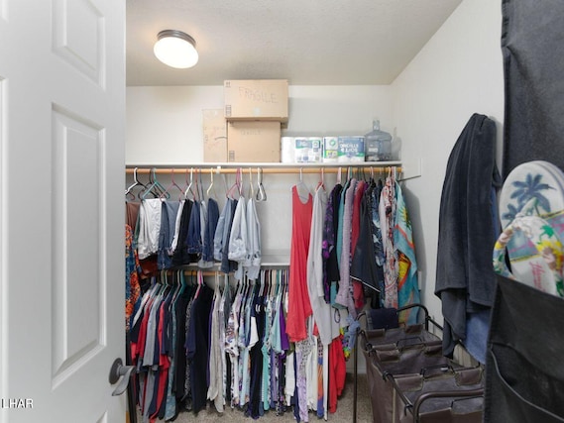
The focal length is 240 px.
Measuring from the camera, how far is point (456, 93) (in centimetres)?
124

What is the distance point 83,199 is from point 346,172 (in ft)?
5.56

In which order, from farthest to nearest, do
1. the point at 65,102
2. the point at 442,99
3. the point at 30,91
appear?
the point at 442,99
the point at 65,102
the point at 30,91

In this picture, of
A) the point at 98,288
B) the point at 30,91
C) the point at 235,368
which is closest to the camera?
the point at 30,91

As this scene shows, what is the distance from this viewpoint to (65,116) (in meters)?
0.58

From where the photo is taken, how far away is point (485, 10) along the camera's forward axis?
1056 mm

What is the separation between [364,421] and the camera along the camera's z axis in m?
1.62

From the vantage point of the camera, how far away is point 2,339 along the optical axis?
426 millimetres

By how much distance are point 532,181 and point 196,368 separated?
192cm

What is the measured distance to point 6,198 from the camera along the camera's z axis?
44 centimetres

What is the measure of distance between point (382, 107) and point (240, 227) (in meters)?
1.55

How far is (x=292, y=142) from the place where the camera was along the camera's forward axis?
1.82 meters

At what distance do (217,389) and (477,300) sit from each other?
1.64 m

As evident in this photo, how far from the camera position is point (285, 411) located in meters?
1.70

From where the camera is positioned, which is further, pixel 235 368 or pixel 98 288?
pixel 235 368

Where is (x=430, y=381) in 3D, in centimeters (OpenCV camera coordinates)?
(61, 70, 99)

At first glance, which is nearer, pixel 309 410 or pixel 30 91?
pixel 30 91

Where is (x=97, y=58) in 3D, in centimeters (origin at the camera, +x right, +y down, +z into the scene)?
(-55, -45, 70)

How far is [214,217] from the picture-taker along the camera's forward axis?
172 cm

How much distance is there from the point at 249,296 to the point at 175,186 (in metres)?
1.08

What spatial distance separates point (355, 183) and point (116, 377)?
155 cm

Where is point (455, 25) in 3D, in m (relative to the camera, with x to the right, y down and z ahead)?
(0.89, -0.96, 1.25)

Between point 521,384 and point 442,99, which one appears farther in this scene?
point 442,99
